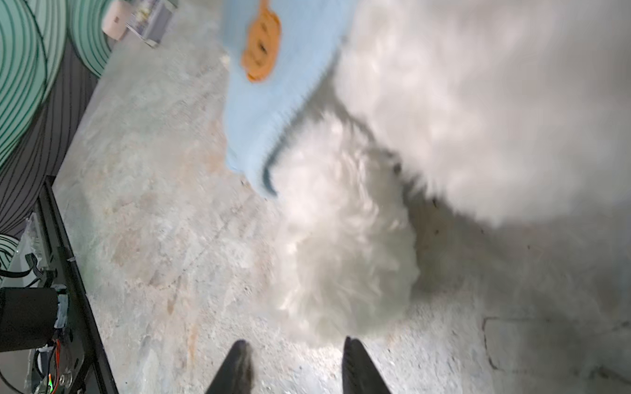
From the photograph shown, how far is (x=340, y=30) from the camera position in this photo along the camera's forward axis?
4.07 inches

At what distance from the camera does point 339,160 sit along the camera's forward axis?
0.121 metres

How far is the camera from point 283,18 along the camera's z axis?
0.415ft

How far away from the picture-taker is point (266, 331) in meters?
0.208

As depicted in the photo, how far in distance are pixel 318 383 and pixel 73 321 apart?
0.324 m

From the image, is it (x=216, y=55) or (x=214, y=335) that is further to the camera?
(x=216, y=55)

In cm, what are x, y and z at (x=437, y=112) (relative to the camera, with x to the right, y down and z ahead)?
(3.2, -2.1, 8.5)

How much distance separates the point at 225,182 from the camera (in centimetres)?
26.3

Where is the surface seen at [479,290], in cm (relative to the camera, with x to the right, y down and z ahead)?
(7.1, 3.8, 14.7)

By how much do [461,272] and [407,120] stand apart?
8.7 centimetres

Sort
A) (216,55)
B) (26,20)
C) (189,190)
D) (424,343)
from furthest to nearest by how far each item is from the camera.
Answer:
(26,20) → (216,55) → (189,190) → (424,343)

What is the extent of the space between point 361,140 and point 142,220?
29.5cm

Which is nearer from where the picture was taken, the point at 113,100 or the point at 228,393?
the point at 228,393

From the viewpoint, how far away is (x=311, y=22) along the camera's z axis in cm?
11.4

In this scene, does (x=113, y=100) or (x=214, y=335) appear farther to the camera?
(x=113, y=100)

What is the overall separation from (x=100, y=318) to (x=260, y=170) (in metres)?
0.315

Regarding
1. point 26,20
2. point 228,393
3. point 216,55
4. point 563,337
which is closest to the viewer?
point 228,393

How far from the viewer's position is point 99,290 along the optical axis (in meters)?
0.350

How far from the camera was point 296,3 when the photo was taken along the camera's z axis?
12.0 centimetres

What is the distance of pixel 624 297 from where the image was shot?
12.2 centimetres

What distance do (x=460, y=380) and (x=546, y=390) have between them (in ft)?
0.098

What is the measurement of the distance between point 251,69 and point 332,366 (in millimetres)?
151

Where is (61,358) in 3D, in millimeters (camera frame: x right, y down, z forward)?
(-280, 165, 340)
